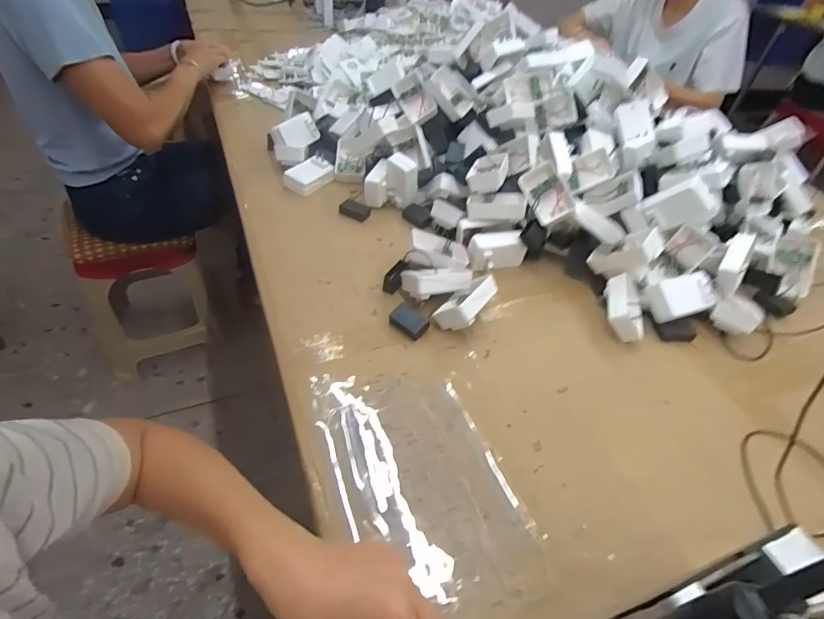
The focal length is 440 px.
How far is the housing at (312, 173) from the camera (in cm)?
79.9
